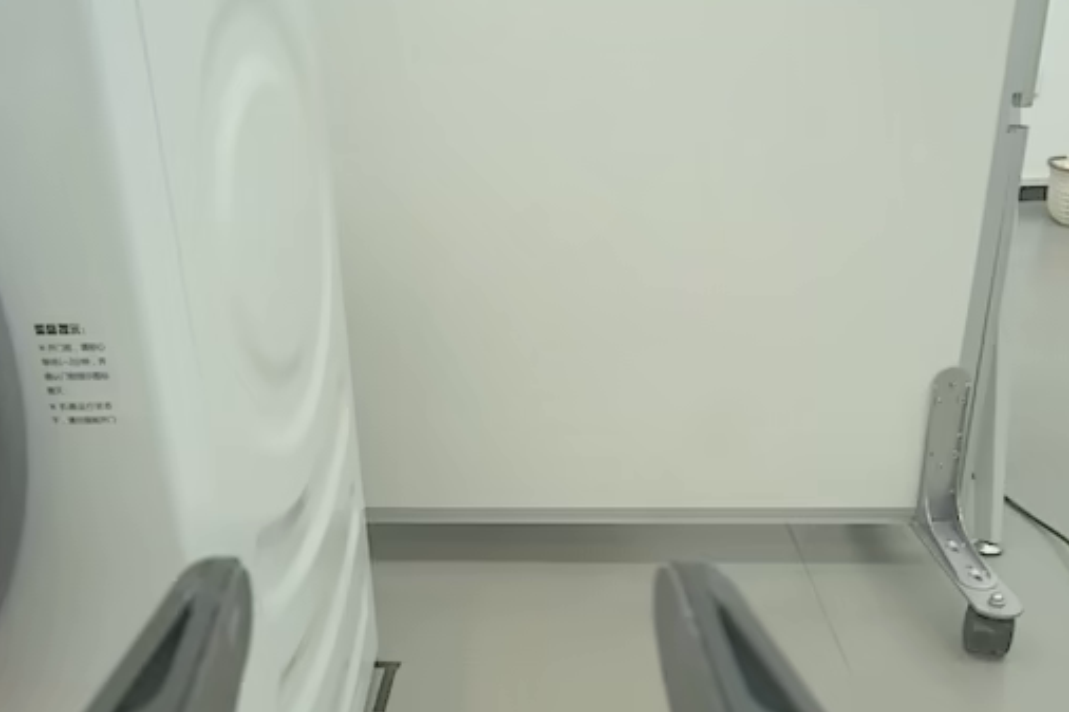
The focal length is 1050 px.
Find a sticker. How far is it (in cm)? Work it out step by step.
Pixel: (68, 351)
Edges: (67, 322), (81, 425)
Size in pixels = √((81 − 67)² + (425 − 322)²) = 104 px
Actual size ≈ 4.1 cm
Depth = focal length × actual size ÷ size in pixels = 1050 × 4.1 ÷ 104 = 41.4 cm
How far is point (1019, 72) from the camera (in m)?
0.72
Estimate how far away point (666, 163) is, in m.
0.78
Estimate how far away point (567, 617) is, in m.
0.98
